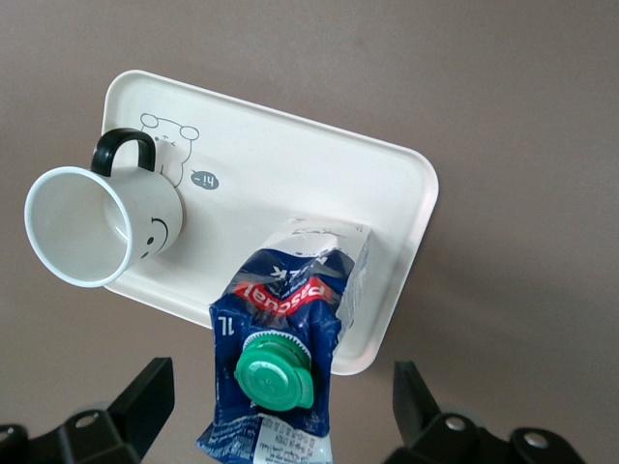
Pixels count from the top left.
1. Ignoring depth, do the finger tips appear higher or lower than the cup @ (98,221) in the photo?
Lower.
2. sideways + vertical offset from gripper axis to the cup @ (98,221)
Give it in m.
0.193 m left, 0.048 m up.
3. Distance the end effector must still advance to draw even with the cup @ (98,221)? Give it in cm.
20.2 cm.
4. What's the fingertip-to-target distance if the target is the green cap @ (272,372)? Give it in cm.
1.3 cm.
